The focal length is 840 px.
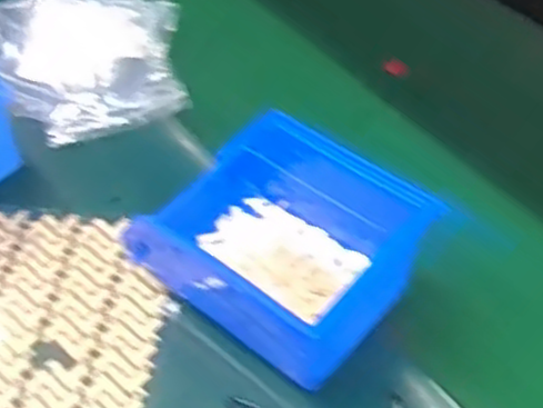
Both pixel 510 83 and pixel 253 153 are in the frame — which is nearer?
pixel 253 153

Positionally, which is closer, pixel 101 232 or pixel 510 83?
pixel 101 232

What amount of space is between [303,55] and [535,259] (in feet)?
1.50

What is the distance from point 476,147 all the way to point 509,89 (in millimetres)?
76

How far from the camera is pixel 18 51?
618 millimetres

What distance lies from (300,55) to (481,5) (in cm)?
19.1

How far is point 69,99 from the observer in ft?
1.85

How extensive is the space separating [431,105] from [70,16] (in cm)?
43.8

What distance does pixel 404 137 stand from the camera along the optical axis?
944 mm

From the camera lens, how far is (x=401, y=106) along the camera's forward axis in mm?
917

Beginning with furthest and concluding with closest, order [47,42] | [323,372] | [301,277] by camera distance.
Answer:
[47,42], [301,277], [323,372]

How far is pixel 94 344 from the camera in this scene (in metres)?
0.47

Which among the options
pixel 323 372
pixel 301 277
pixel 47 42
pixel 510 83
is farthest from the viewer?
pixel 510 83

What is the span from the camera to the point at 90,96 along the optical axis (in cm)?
56.9

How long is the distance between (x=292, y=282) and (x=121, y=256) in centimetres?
10.8

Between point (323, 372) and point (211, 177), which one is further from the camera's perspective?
point (211, 177)

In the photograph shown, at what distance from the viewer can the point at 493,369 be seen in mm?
508

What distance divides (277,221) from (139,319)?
103 millimetres

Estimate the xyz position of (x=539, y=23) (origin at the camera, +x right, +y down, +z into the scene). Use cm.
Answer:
(27.8, -18.7, 88.2)

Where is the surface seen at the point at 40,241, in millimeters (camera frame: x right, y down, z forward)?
(-143, 23, 515)

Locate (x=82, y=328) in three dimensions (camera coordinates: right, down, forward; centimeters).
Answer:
(-10.7, 7.0, 47.4)

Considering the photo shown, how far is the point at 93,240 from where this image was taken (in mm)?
516

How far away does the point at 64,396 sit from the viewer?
0.45 m
